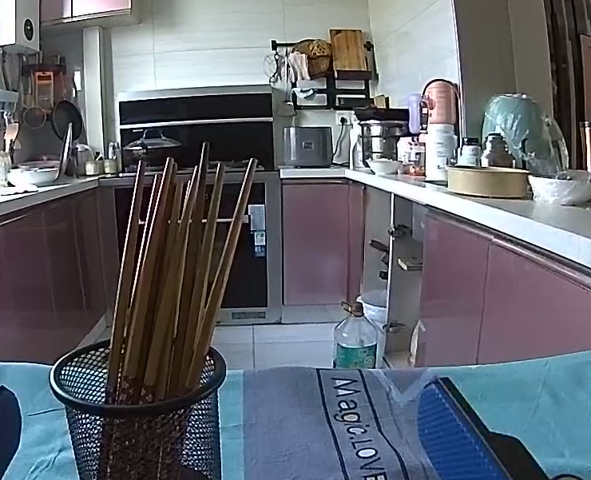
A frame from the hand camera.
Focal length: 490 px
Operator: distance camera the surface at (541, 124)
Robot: 1.407 meters
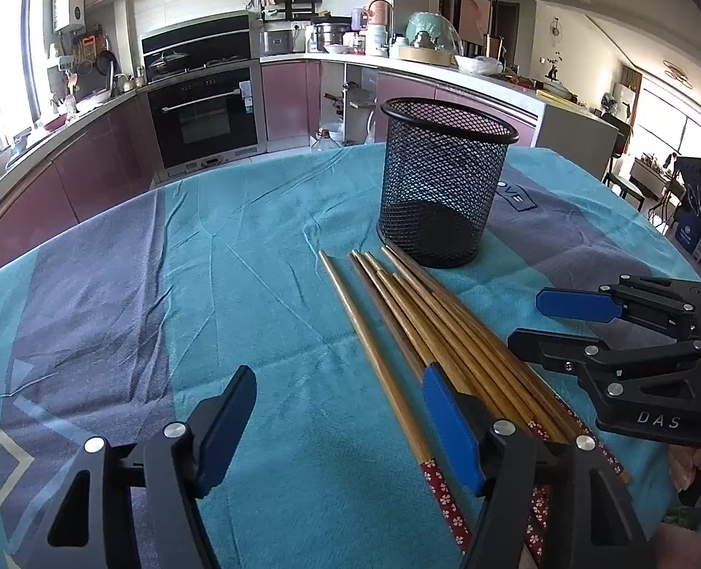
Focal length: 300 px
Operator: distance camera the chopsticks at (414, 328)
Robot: 0.137 meters
